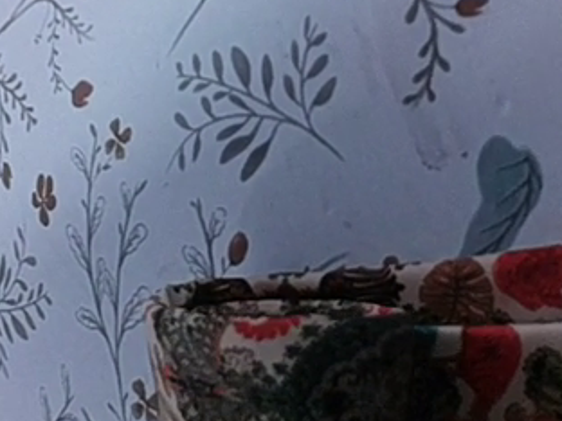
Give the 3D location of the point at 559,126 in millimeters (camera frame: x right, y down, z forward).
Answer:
(48, -14, 98)

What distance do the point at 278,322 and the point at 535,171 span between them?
5.3 cm

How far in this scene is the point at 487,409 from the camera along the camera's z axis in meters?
0.10

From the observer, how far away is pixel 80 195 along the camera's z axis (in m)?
0.18

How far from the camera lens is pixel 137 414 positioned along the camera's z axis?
0.17 meters

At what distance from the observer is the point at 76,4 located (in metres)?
0.19

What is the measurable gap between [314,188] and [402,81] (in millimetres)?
30

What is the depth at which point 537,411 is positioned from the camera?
9.1 centimetres

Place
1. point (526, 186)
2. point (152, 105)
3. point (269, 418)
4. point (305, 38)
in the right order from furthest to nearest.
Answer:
point (152, 105), point (305, 38), point (526, 186), point (269, 418)

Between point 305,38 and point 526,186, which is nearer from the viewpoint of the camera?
point 526,186

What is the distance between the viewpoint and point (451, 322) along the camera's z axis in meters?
0.11

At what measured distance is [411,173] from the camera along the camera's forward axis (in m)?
0.12

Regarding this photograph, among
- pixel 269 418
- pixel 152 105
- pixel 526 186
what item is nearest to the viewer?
pixel 269 418

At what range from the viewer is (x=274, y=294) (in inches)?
5.11

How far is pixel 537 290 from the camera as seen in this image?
0.10 meters

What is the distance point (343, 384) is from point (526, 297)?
3.8 cm

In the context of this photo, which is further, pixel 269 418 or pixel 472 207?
pixel 472 207

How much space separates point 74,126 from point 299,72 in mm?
90

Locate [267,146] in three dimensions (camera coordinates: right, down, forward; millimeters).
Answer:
(-3, -14, 139)

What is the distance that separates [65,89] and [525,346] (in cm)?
16.1

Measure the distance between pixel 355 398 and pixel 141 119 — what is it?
11.2cm

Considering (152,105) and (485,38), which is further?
(152,105)

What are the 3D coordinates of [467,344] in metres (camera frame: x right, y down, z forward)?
(0.031, 0.023, 0.099)
